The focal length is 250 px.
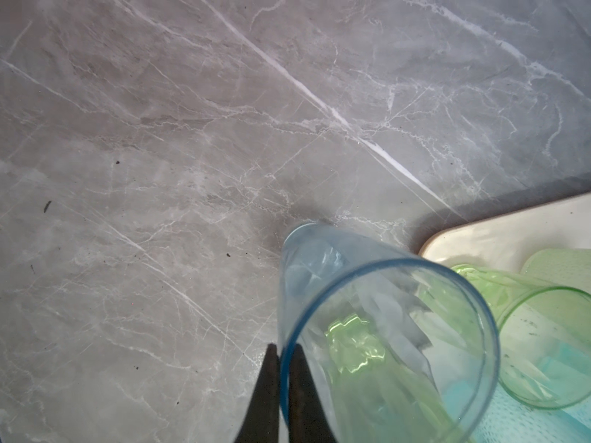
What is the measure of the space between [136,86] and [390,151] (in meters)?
0.232

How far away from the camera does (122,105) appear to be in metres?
0.214

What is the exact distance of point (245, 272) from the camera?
0.232 meters

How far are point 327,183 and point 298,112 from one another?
64 mm

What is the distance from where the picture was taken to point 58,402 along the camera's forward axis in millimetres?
242

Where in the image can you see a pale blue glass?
(381,326)

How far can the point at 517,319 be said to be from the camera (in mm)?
167

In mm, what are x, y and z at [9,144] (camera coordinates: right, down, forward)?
(-263, -66, 215)

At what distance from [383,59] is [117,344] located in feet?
1.144

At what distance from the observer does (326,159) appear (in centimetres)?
22.3

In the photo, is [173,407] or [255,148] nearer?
[255,148]

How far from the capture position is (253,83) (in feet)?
0.704

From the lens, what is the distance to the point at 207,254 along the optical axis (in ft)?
0.753

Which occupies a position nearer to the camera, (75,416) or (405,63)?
(405,63)

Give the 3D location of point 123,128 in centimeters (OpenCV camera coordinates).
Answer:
(-15.5, -7.8, 21.6)

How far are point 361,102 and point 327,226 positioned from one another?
10.7 centimetres

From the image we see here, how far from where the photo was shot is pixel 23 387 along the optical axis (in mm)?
240
